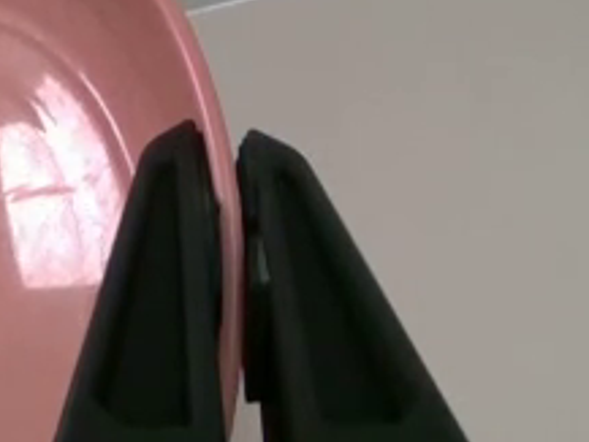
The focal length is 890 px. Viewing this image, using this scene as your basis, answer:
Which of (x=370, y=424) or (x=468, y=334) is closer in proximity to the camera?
(x=370, y=424)

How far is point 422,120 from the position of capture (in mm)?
589

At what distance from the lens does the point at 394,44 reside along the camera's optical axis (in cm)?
66.6

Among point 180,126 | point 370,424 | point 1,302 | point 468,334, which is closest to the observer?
point 370,424

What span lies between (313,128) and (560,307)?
0.783ft

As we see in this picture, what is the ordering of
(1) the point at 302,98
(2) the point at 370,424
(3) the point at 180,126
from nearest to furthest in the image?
(2) the point at 370,424 → (3) the point at 180,126 → (1) the point at 302,98

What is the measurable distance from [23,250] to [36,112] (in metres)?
0.02

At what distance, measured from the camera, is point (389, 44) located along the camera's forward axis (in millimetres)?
669

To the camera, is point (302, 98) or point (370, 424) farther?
point (302, 98)

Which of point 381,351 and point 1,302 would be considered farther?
point 1,302

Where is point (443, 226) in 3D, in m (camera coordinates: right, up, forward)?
(0.080, -0.003, 0.514)

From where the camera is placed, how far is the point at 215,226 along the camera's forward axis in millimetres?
106

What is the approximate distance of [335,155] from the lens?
0.60 metres

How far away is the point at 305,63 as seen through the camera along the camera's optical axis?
2.276 ft

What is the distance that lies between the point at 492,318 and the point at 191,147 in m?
0.37

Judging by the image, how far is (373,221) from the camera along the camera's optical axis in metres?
0.54

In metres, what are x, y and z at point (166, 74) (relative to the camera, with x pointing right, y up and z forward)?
(-0.019, 0.021, 0.127)

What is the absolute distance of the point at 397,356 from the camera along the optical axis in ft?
0.29

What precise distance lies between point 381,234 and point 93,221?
39.4cm

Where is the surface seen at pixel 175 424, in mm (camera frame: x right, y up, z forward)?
(-11, -18, 81)

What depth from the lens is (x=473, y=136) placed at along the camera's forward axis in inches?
22.05

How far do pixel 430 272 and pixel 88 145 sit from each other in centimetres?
36.8

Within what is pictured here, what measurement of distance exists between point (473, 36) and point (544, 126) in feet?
0.39
